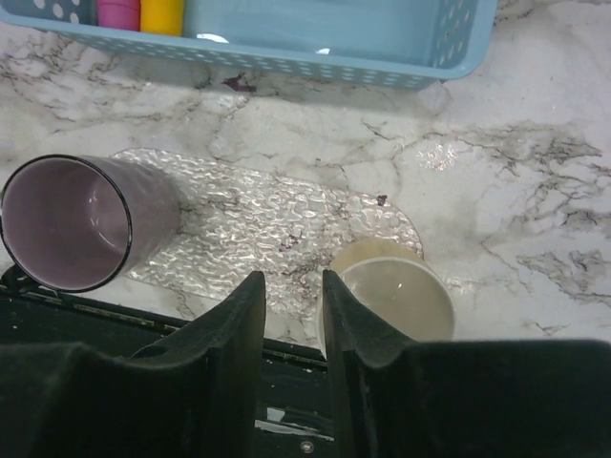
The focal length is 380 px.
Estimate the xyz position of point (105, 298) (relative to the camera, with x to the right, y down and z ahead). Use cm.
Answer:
(-18.6, 6.1, 33.9)

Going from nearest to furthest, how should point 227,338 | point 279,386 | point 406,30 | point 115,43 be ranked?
point 227,338
point 115,43
point 406,30
point 279,386

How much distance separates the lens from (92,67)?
305 mm

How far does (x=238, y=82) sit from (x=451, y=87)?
167 mm

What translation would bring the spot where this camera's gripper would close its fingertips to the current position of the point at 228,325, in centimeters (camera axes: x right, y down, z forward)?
(-1.4, 0.3, -5.8)

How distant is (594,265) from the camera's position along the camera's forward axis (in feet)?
0.985

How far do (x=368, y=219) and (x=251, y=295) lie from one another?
20.7 cm

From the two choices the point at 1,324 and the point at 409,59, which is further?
the point at 1,324

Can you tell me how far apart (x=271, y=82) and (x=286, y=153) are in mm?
56

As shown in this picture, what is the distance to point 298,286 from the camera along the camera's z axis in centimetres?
32.2

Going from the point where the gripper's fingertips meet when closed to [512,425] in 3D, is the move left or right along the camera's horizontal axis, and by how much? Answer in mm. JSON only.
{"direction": "right", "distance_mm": 22}

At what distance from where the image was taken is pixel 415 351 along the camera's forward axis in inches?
1.34

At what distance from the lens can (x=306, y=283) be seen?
321 millimetres

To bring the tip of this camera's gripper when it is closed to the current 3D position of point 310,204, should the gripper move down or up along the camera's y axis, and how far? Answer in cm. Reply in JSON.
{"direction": "up", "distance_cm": 4.2}

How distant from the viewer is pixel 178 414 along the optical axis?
2.16 inches

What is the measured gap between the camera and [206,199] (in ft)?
1.035

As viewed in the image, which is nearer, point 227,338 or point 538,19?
point 227,338

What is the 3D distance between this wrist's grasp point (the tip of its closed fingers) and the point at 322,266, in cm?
16.9

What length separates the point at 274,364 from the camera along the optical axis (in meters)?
0.339

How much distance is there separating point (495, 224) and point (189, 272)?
0.261m

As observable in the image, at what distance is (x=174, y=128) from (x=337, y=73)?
142 mm

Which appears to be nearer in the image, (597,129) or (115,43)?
(115,43)

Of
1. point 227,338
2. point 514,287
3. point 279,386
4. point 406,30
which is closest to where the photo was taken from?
point 227,338

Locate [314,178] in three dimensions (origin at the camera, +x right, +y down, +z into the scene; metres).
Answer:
(0.005, -0.043, 0.306)

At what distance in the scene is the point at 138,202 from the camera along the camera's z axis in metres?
0.242

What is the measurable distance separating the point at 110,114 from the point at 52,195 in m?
0.087

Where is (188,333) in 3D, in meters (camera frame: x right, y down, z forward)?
(-0.028, 0.024, 0.087)
